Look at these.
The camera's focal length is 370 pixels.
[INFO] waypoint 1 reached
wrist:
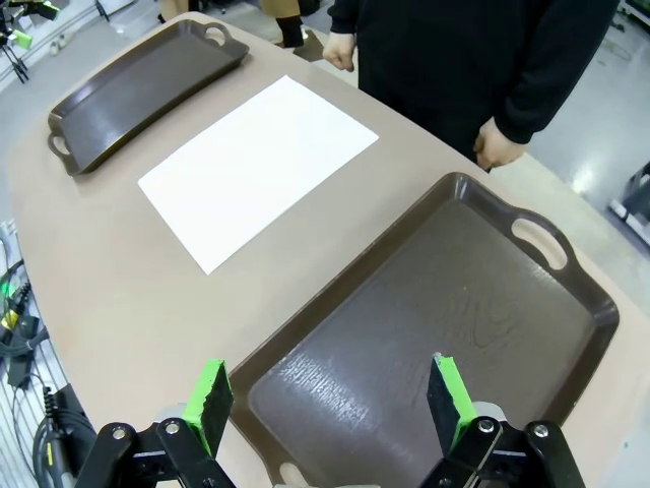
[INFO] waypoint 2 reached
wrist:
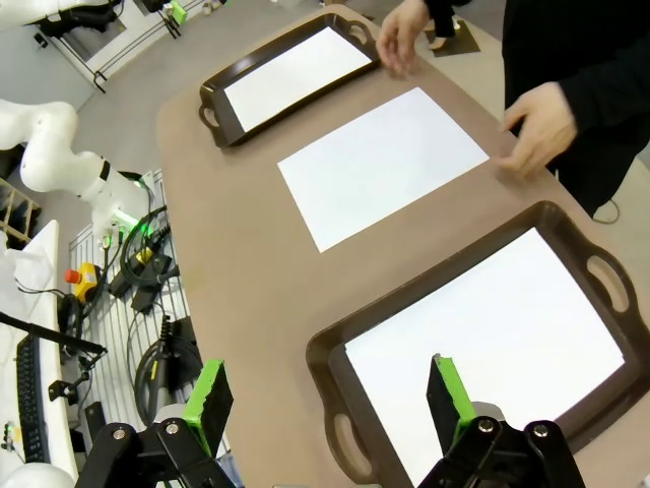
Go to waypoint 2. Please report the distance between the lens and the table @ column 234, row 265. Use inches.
23.0 in
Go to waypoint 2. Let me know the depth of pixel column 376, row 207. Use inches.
21.4 in
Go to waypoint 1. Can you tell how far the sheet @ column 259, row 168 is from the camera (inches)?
19.4 in
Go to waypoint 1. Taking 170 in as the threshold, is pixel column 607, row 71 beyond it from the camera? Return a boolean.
false
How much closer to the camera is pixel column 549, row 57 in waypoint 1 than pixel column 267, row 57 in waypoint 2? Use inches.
15.5 in
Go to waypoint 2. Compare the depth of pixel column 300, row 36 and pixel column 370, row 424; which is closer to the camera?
pixel column 370, row 424
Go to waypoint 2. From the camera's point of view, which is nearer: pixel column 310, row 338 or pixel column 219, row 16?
pixel column 310, row 338
